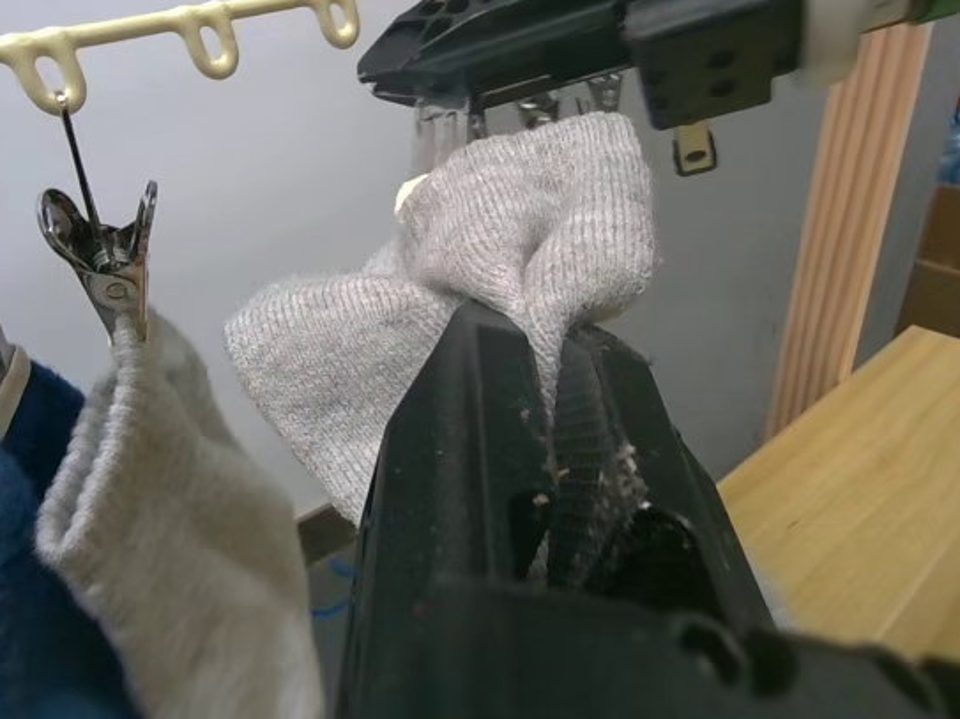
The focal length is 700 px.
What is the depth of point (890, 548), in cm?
33.9
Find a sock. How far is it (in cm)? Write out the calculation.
Position in the image: (529, 225)
Opposite edges: (284, 437), (650, 177)
Apparent span = sqrt((650 - 284)^2 + (437 - 177)^2) = 449 px
Real span: about 7.1 cm
Distance from the camera = focal length * real span / apparent span = 700 * 7.1 / 449 = 11.1 cm
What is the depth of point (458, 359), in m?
0.076
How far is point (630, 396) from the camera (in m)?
0.075
